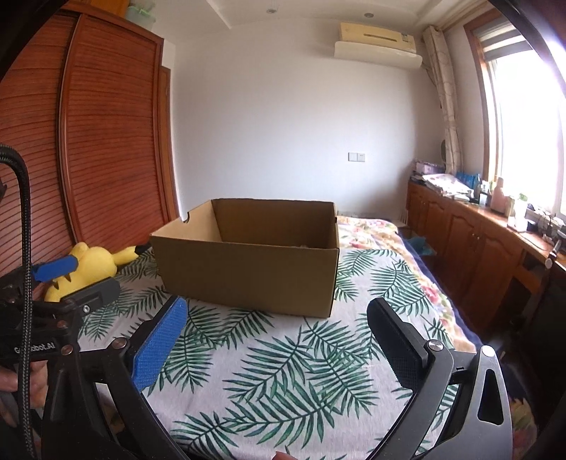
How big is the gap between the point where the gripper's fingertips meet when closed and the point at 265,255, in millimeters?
143

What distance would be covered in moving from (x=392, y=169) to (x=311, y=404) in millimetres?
2163

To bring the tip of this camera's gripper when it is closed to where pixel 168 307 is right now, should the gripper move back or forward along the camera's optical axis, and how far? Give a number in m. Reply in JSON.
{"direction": "back", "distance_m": 0.042}

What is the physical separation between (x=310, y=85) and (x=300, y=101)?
0.608 ft

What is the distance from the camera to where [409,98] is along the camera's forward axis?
1547mm

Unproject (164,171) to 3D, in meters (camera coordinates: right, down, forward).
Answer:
(-0.695, -0.392, 1.181)

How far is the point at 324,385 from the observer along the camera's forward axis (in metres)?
0.196

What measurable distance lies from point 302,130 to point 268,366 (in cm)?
193.3

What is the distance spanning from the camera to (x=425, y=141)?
1.692m

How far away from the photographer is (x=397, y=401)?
0.513 ft

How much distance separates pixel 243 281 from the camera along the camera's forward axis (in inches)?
11.72

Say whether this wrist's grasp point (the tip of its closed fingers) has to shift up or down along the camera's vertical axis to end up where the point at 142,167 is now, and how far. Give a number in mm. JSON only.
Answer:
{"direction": "up", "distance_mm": 411}

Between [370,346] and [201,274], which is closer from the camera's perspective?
[370,346]

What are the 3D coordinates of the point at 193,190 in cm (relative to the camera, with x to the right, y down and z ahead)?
(-84.7, -45.6, 206.8)

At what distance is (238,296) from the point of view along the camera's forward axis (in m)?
0.313

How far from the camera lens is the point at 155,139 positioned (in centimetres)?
104.9

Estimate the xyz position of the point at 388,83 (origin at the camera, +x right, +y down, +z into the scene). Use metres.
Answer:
(1.068, -1.455, 1.519)

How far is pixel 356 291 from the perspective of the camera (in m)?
0.351

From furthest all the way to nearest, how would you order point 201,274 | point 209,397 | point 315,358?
point 201,274 → point 315,358 → point 209,397

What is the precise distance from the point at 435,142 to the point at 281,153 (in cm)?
162.6

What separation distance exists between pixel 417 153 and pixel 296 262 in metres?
2.206

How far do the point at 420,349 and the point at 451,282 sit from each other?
1621 mm

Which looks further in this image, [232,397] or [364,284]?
[364,284]

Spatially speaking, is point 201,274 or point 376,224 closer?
point 201,274

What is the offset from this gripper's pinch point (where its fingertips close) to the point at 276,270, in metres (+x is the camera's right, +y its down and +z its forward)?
(-0.003, 0.008, 0.148)

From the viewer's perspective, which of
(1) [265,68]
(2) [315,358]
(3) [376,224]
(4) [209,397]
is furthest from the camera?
(1) [265,68]

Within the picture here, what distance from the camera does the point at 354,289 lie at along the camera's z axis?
358mm
